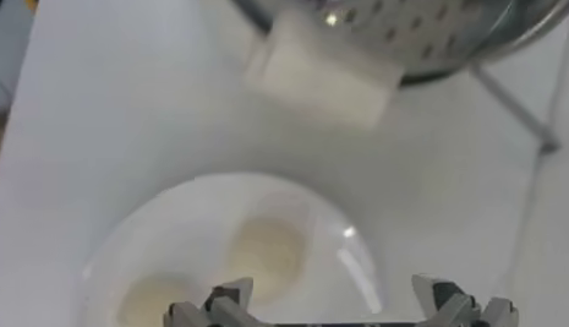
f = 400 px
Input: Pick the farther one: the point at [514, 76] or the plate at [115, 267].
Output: The point at [514, 76]
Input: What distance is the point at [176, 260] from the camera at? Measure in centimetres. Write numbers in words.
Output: Forty-one centimetres
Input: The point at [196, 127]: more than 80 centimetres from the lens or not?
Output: No
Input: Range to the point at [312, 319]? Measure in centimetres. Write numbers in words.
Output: Forty-three centimetres
